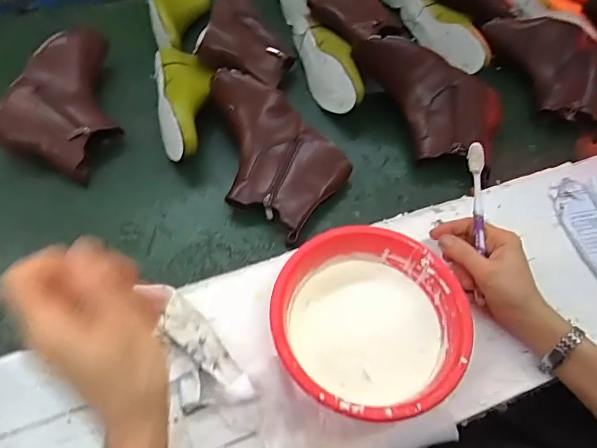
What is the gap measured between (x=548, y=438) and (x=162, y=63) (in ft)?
2.410

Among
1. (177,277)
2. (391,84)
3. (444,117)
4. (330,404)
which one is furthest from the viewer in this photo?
(391,84)

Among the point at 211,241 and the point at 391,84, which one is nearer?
the point at 211,241

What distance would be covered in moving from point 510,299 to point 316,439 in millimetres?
245

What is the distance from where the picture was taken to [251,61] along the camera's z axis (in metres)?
0.715

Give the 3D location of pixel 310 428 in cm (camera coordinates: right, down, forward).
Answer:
(1.2, 20.2, 42.9)

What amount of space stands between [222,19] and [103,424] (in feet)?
2.187

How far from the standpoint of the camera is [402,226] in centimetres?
57.4

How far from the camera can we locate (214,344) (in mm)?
448

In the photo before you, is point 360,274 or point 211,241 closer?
point 360,274

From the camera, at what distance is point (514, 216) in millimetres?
583

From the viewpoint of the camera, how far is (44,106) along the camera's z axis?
643 mm

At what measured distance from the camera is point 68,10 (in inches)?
36.67

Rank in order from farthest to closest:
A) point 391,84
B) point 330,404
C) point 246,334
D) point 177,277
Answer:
1. point 391,84
2. point 177,277
3. point 246,334
4. point 330,404

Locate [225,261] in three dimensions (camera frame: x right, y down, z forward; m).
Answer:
(-0.096, 0.049, 0.567)

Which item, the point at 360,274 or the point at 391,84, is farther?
the point at 391,84

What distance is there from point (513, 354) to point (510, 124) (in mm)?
372

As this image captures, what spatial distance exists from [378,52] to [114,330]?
56.8 centimetres

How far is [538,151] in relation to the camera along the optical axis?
0.684 m

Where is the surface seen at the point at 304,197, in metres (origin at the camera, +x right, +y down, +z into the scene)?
(0.008, -0.035, 0.586)

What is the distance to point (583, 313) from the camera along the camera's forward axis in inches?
19.97

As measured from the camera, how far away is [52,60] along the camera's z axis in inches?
26.01

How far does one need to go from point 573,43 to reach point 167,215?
708 millimetres
